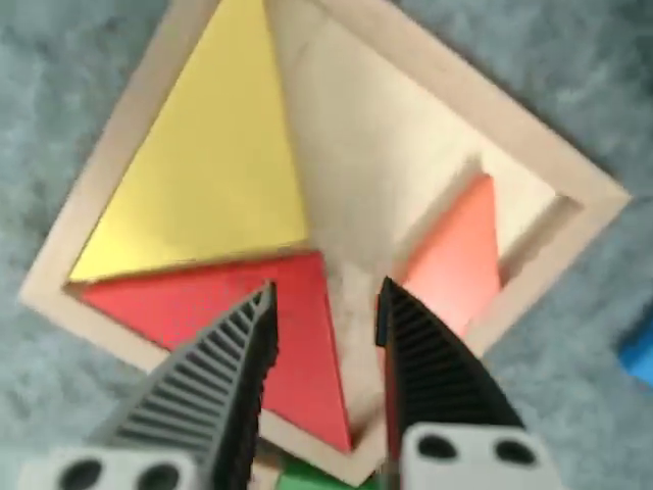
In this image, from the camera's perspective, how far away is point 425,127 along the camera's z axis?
0.114m

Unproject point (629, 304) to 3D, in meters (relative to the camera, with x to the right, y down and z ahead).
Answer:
(0.084, 0.015, 0.128)

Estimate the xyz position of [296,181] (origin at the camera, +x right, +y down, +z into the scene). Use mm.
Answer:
(-8, -18, 120)

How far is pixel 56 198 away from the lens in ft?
0.408

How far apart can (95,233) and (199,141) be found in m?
0.040

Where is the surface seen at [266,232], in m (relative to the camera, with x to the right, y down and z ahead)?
(-0.016, -0.005, 0.124)

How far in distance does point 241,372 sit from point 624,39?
11.1 centimetres

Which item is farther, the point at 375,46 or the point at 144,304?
the point at 144,304

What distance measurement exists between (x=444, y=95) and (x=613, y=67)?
0.038 meters

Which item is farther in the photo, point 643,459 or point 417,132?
point 643,459

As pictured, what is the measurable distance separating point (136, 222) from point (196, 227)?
0.016 m

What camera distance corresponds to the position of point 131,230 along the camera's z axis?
0.126 metres

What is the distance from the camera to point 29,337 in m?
0.143

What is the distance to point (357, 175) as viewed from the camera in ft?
0.394

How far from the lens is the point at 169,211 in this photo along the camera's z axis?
12.3 centimetres

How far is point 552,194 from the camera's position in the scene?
0.120 m

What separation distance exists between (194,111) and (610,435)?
0.156 m

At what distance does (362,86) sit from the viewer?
111mm

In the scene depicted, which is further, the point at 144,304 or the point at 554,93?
the point at 144,304

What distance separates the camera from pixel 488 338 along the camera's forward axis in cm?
13.4

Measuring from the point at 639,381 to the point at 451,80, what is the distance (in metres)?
0.105
